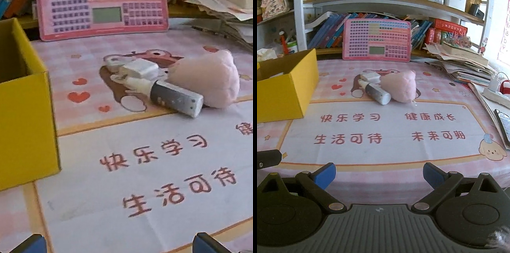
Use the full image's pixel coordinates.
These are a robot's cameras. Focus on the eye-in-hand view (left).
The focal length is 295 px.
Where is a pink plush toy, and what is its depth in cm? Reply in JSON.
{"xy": [210, 79], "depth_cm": 37.8}
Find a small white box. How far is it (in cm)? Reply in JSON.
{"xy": [137, 69], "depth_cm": 44.0}
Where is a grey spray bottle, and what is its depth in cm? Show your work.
Location: (175, 97)
Endpoints: (158, 105), (166, 82)
Size in pixels = sqrt((166 - 158)^2 + (105 - 82)^2) = 24 px
Real size ≈ 3.4 cm
Depth = focal length * real size / size in pixels = 295 * 3.4 / 24 = 41.8 cm
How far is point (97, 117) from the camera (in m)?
0.387
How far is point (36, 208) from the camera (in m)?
0.275
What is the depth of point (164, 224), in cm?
26.8
